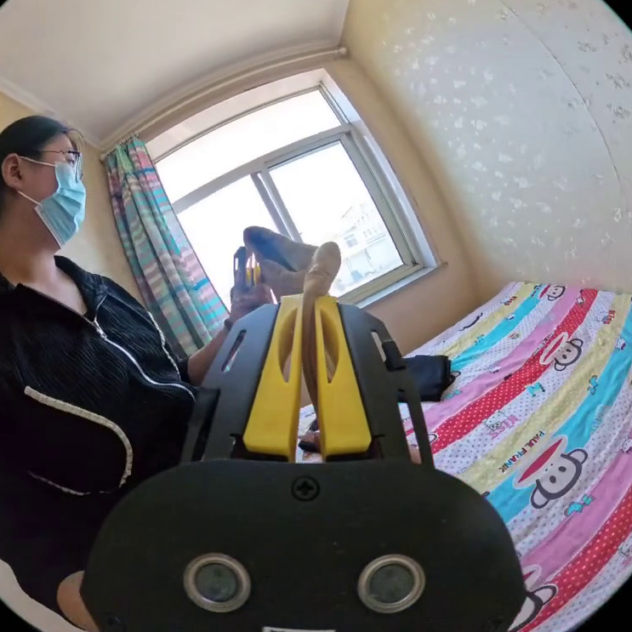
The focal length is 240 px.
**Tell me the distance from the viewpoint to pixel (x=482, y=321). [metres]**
1.11

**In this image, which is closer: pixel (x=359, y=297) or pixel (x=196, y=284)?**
pixel (x=196, y=284)

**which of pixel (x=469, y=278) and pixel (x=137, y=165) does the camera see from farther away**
pixel (x=469, y=278)

